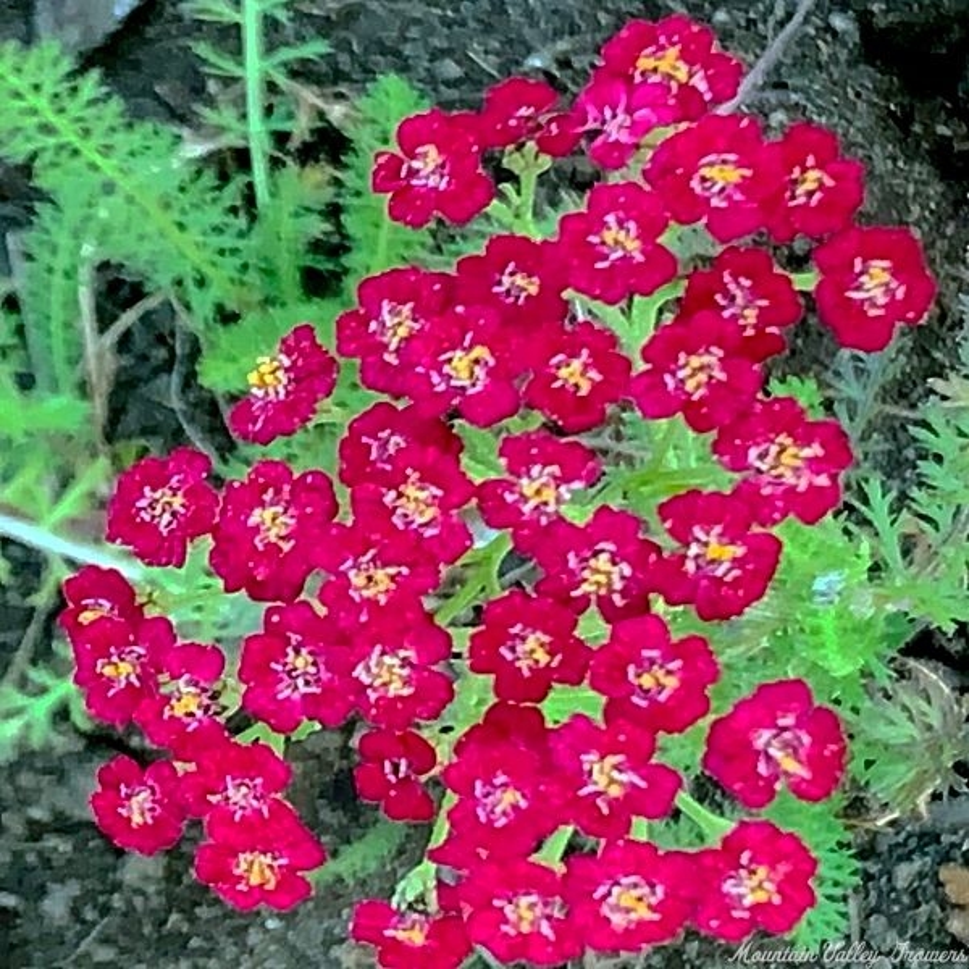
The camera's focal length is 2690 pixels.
### Camera-to-red flower at pixel (x=674, y=62) range (inches)?
Approx. 6.9 in

### what is distance between the clump of red blooms at pixel (x=546, y=520) and the red flower at pixel (x=674, y=62)
(in inches)
Approx. 1.3 in

### Grasp planning: width of the clump of red blooms (inches)?
Approx. 2.3 in

